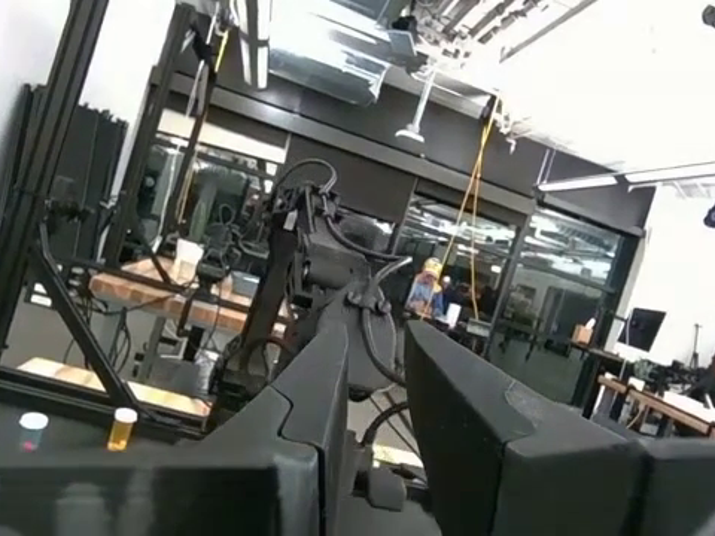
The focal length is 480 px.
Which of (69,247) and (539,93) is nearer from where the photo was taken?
(69,247)

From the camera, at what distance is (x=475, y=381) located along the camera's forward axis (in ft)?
0.25

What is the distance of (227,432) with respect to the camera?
0.202 feet

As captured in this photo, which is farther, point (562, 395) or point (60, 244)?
point (562, 395)

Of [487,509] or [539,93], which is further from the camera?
[539,93]

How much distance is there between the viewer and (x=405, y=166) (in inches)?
185.06

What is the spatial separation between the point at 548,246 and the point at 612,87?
1.86m

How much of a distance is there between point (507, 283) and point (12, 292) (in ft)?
15.58

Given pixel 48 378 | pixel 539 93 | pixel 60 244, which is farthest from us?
pixel 539 93

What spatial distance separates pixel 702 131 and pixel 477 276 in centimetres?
216.8

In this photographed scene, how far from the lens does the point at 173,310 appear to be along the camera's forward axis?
5.440 feet

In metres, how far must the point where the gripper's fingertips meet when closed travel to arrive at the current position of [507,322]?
5.25

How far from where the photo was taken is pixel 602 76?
3661mm

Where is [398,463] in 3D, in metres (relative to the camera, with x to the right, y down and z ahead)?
(0.070, 0.339, 0.845)

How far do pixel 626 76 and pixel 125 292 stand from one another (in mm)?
3655

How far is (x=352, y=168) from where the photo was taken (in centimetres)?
462.5

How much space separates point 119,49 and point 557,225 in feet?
14.52

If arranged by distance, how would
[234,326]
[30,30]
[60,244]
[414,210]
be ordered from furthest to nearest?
[414,210]
[30,30]
[60,244]
[234,326]

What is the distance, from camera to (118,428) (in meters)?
0.61

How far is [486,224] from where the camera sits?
4915 millimetres

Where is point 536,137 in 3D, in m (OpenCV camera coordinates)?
(1.735, -1.264, 4.734)

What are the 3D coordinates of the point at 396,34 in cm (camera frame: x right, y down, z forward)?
(27.9, -165.9, 342.8)

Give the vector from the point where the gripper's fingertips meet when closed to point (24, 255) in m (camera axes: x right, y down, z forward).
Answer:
(-0.476, -0.035, 0.550)

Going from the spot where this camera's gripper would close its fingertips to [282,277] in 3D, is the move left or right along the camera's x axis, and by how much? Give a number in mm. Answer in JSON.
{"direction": "left", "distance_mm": 114}

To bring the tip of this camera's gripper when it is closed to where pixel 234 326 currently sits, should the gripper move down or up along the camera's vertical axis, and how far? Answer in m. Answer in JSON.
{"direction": "down", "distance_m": 0.180}

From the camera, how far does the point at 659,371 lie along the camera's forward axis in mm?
3414

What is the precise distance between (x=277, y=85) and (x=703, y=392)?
411.1 centimetres
